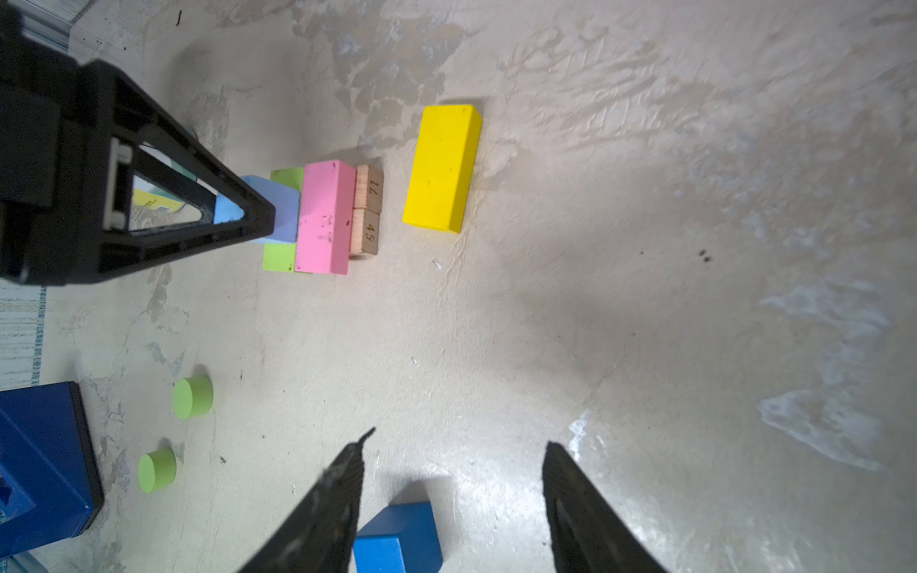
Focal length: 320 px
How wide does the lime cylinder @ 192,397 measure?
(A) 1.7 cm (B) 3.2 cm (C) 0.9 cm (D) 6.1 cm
(B)
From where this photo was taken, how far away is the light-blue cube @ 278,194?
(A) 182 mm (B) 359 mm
(A)
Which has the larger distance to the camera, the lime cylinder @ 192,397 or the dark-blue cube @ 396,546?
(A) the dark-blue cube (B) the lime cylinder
(B)
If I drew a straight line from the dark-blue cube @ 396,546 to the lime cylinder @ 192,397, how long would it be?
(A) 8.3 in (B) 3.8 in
(A)
